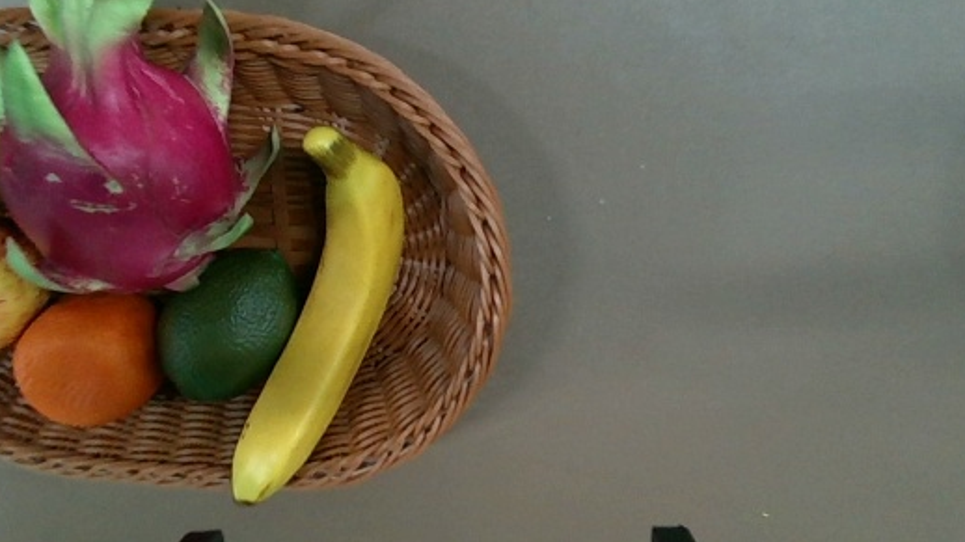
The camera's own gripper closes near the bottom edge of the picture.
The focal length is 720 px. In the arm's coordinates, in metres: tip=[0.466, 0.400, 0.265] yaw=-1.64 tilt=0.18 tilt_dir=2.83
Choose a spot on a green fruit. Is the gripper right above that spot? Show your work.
Green fruit: at (228, 326)
Spot straight below the gripper: (477, 285)
Gap right in the image ≈ -0.125 m
Gap up in the image ≈ -0.020 m
Image right, in the arm's axes = (cos(yaw), sin(yaw)) = (cos(-1.64), sin(-1.64)) = (-0.069, -0.998)
Image up, in the arm's axes = (-sin(yaw), cos(yaw)) = (0.998, -0.069)
Move = gap right × image right + gap up × image up = -0.125 × (-0.069, -0.998) + (-0.020) × (0.998, -0.069) = (-0.011, 0.126) m
New position = tip + move = (0.466, 0.400) + (-0.011, 0.126) = (0.455, 0.526) m
Distance to move = √((-0.011)² + 0.126²) = 0.126 m
Lined up (within 0.02 m)? 0.126 ≥ 0.02, so no
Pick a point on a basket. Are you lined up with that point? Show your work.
Basket: at (302, 75)
Spot straight below the gripper: (477, 285)
Gap right in the image ≈ -0.083 m
Gap up in the image ≈ 0.100 m
Image right, in the arm's axes = (cos(yaw), sin(yaw)) = (cos(-1.64), sin(-1.64)) = (-0.069, -0.998)
Image up, in the arm's axes = (-sin(yaw), cos(yaw)) = (0.998, -0.069)
Move = gap right × image right + gap up × image up = -0.083 × (-0.069, -0.998) + 0.100 × (0.998, -0.069) = (0.106, 0.076) m
New position = tip + move = (0.466, 0.400) + (0.106, 0.076) = (0.572, 0.476) m
Distance to move = √(0.106² + 0.076²) = 0.130 m
Lined up (within 0.02 m)? 0.130 ≥ 0.02, so no
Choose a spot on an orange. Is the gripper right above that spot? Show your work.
Orange: at (86, 367)
Spot straight below the gripper: (477, 285)
Gap right in the image ≈ -0.192 m
Gap up in the image ≈ -0.035 m
Image right, in the arm's axes = (cos(yaw), sin(yaw)) = (cos(-1.64), sin(-1.64)) = (-0.069, -0.998)
Image up, in the arm's axes = (-sin(yaw), cos(yaw)) = (0.998, -0.069)
Move = gap right × image right + gap up × image up = -0.192 × (-0.069, -0.998) + (-0.035) × (0.998, -0.069) = (-0.022, 0.194) m
New position = tip + move = (0.466, 0.400) + (-0.022, 0.194) = (0.444, 0.594) m
Distance to move = √((-0.022)² + 0.194²) = 0.195 m
Lined up (within 0.02 m)? 0.195 ≥ 0.02, so no
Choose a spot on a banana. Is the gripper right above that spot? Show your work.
Banana: at (293, 410)
Spot straight below the gripper: (477, 285)
Gap right in the image ≈ -0.094 m
Gap up in the image ≈ -0.063 m
Image right, in the arm's axes = (cos(yaw), sin(yaw)) = (cos(-1.64), sin(-1.64)) = (-0.069, -0.998)
Image up, in the arm's axes = (-sin(yaw), cos(yaw)) = (0.998, -0.069)
Move = gap right × image right + gap up × image up = -0.094 × (-0.069, -0.998) + (-0.063) × (0.998, -0.069) = (-0.056, 0.098) m
New position = tip + move = (0.466, 0.400) + (-0.056, 0.098) = (0.410, 0.498) m
Distance to move = √((-0.056)² + 0.098²) = 0.113 m
Lined up (within 0.02 m)? 0.113 ≥ 0.02, so no
